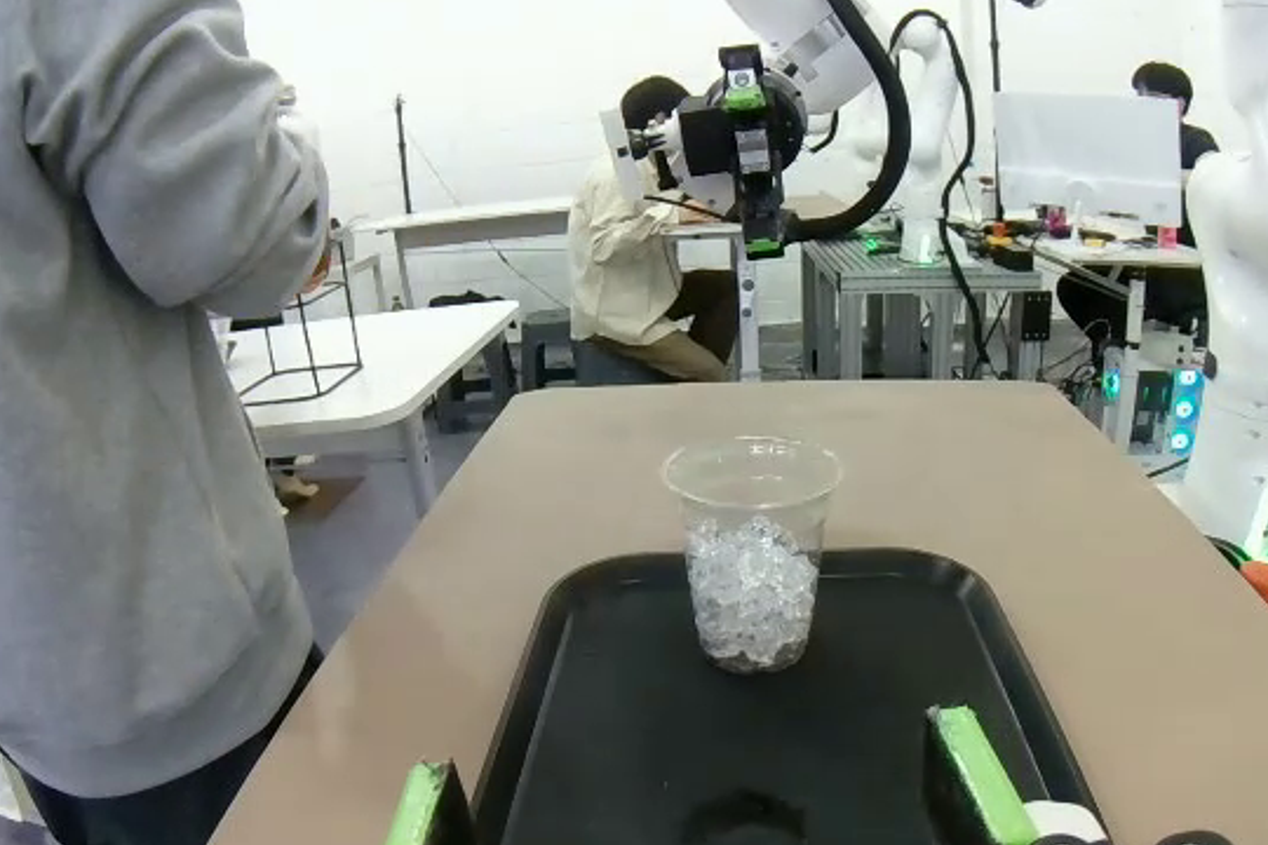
Does the cup at x=766, y=515 measure less than 1 inch from side to side? Return a boolean. -> False
How long is the cup at x=766, y=515 please? No need to be exact. Spell it out. -> Five inches
Depth to the tray, please. No need to be exact. Spell it out. -> Thirteen inches
what depth is the cup at x=766, y=515 at
No need to be exact. Spell it out. -> Fifteen inches
Please give distance of the tray at x=707, y=839 from the cup at x=766, y=515. No need to be exact. Spell it out. -> Six inches
